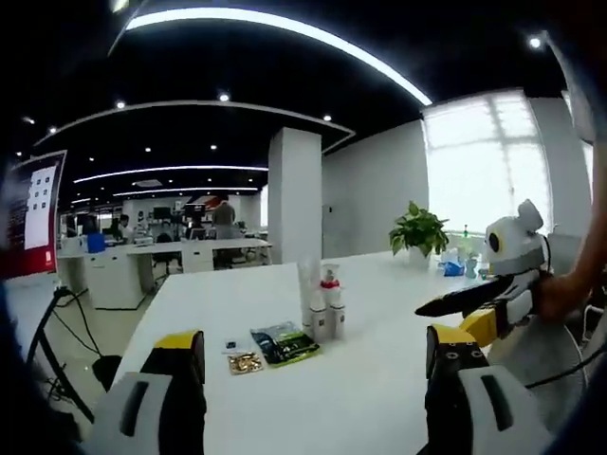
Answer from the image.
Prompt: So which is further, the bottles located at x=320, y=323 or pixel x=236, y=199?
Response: pixel x=236, y=199

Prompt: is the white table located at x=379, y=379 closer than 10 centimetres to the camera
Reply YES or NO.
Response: NO

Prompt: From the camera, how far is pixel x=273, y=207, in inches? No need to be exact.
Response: approx. 119 inches

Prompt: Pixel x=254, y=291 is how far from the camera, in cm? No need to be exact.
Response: approx. 75 centimetres

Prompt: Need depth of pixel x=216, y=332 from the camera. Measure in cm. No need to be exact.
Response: approx. 42 centimetres

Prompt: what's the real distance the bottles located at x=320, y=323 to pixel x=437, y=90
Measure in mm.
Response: approx. 2962 millimetres

